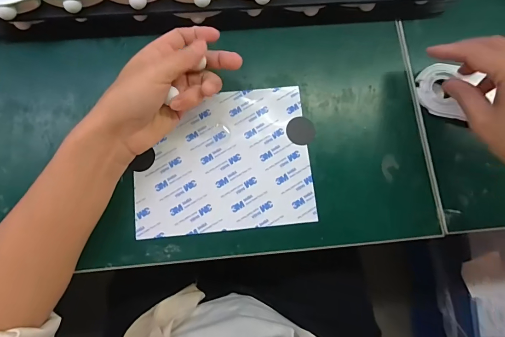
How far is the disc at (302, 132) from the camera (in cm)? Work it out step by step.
Edge pixels: (285, 131), (315, 131)
True size ≈ 3.0 cm
Size in the image = 315 − 285 = 30 px
Focal length ≈ 330 px
Distance = focal length × true size ÷ size in the image = 330 × 3.0 ÷ 30 = 33.0 cm
